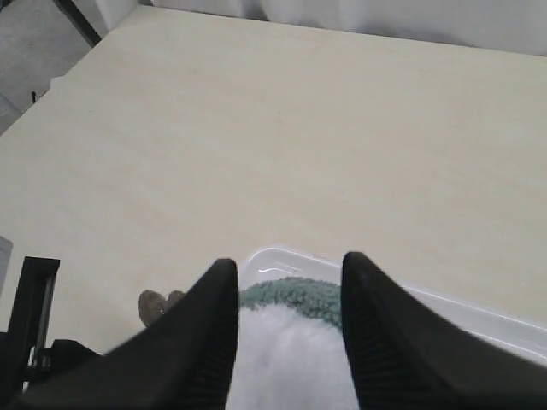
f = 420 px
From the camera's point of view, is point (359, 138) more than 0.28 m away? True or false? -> True
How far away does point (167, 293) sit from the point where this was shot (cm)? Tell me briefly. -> From the lens, point (167, 293) is about 40.1 cm away.
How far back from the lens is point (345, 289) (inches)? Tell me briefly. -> From the lens, point (345, 289) is about 4.3 in away.
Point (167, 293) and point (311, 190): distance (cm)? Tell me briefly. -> Point (311, 190) lies at a distance from point (167, 293) of about 17.1 cm.
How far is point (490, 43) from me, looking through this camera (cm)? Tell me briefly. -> From the viewpoint of this photo, point (490, 43) is 45.8 cm away.
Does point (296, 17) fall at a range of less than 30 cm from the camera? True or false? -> False
